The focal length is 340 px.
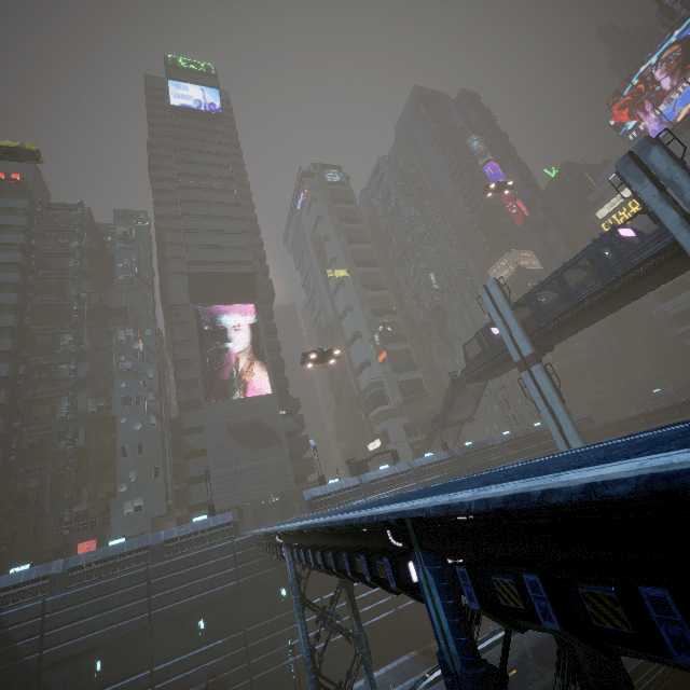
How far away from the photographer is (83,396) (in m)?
40.0

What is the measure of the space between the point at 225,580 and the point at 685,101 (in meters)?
109

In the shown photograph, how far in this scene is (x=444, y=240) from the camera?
7906 centimetres

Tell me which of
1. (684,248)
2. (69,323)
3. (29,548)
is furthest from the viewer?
(69,323)

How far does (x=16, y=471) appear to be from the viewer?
3353 centimetres

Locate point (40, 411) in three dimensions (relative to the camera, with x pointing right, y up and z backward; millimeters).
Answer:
(-33574, -7309, -38031)

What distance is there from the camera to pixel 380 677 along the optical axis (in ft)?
84.5

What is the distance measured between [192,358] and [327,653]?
1431 inches

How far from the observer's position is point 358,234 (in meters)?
75.2

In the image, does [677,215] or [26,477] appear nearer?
[677,215]

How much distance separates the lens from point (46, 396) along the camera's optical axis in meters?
37.2

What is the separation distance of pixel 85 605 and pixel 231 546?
31.3 ft

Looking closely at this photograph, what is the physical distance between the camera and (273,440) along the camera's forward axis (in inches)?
1700

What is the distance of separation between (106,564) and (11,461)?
1815 cm

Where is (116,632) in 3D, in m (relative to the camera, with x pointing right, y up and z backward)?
(-15.28, -19.26, -23.12)

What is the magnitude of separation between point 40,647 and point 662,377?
357ft

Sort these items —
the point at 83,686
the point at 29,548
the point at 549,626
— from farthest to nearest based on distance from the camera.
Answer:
the point at 29,548, the point at 83,686, the point at 549,626

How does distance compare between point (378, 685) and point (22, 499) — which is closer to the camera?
point (378, 685)

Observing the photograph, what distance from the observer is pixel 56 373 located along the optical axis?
4019 centimetres

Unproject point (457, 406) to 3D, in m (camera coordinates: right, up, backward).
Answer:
(13.97, -7.69, -42.78)

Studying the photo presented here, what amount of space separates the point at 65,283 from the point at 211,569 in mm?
41453

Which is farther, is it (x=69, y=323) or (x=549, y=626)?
(x=69, y=323)

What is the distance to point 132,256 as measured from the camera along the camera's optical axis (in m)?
50.3
